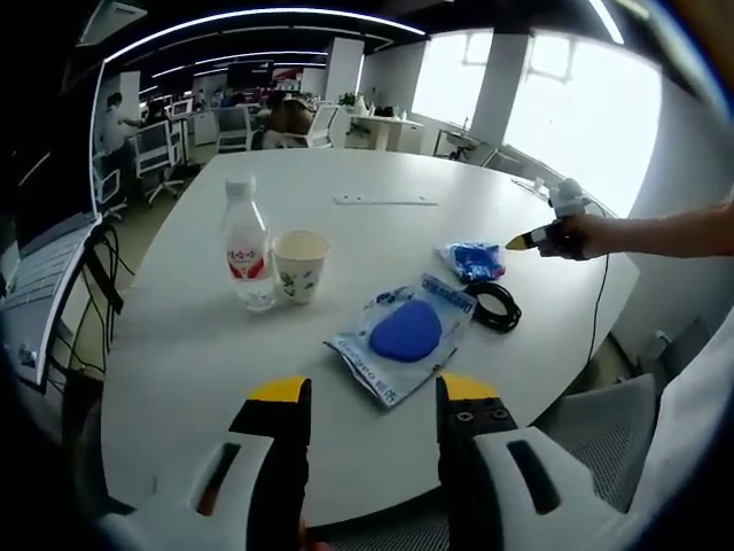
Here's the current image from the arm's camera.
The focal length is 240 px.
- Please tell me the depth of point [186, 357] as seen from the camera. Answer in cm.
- Roughly 21.9 cm.
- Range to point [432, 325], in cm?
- Point [432, 325] sits about 31.6 cm away.
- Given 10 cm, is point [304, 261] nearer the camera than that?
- no
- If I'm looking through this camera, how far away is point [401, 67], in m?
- About 3.878 m.
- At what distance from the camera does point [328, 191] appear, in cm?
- Somewhere near 61.9 cm.
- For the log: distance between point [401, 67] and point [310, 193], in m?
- Straight line: 5.494 m.
